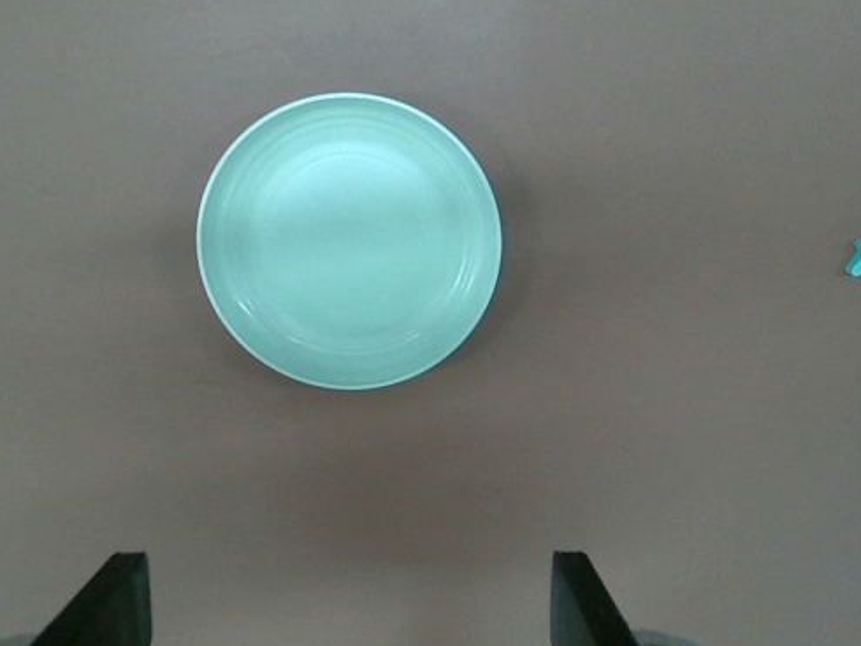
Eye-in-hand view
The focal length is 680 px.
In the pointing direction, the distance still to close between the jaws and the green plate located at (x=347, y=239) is 308 mm.
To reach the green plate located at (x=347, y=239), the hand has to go left.
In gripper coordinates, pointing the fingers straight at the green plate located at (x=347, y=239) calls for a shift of 23 mm left and 83 mm up.
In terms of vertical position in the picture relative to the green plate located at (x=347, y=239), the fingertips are further down.
